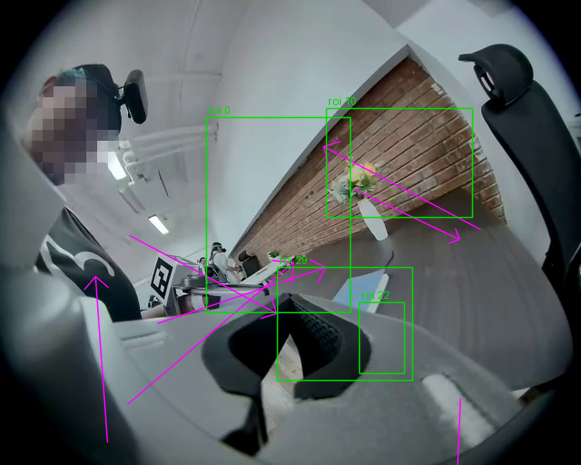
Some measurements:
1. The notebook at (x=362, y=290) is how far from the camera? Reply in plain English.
The range from the camera to the notebook at (x=362, y=290) is 337 mm.
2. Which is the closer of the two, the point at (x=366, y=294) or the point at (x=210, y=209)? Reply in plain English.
Out of the point at (x=366, y=294) and the point at (x=210, y=209), closest to the camera is the point at (x=366, y=294).
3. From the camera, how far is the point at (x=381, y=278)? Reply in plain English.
In camera coordinates, the point at (x=381, y=278) has a depth of 331 mm.
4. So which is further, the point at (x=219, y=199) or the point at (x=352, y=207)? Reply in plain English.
Out of the point at (x=219, y=199) and the point at (x=352, y=207), the one further from the camera is the point at (x=219, y=199).
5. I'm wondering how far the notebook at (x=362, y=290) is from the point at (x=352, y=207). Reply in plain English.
Going straight from the point at (x=352, y=207) to the notebook at (x=362, y=290) covers 676 mm.
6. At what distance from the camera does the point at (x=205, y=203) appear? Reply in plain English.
The estimated depth of the point at (x=205, y=203) from the camera is 3554 mm.
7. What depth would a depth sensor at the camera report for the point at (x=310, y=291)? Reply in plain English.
The point at (x=310, y=291) is at a depth of 544 mm.
